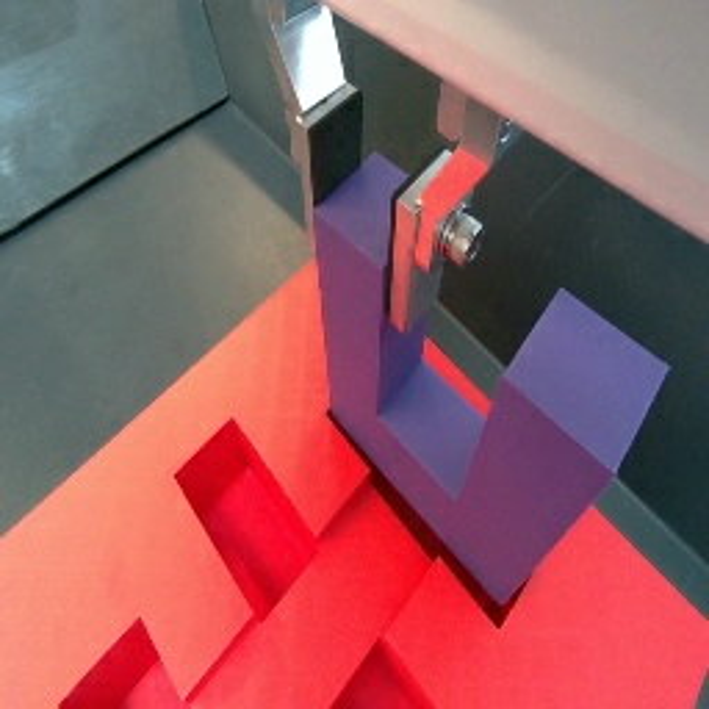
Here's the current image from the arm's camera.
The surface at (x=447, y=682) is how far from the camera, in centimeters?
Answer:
Roughly 16.4 centimeters.
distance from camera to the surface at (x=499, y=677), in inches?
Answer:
Roughly 6.5 inches.
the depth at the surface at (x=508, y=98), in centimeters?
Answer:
Roughly 7.3 centimeters.
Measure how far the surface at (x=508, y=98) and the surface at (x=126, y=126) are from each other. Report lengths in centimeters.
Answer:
Roughly 38.8 centimeters.
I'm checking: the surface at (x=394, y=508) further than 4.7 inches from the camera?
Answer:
Yes.
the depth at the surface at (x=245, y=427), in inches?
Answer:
Roughly 8.3 inches.
